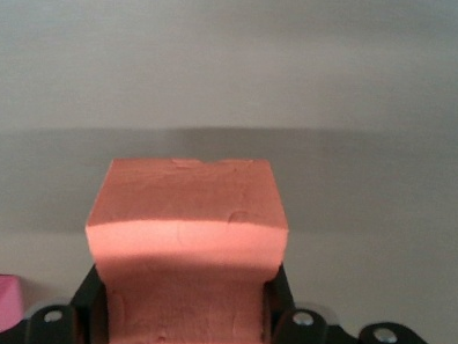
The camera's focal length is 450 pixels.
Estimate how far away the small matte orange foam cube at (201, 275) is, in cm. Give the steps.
Real span ≈ 5.4 cm
Endpoints: (100, 275), (274, 275)
Span in the image = 274 − 100 = 174 px
Depth = focal length × real span ÷ span in the image = 450 × 5.4 ÷ 174 = 14.0 cm
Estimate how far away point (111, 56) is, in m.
0.227
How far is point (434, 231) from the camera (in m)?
0.257
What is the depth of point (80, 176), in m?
0.250
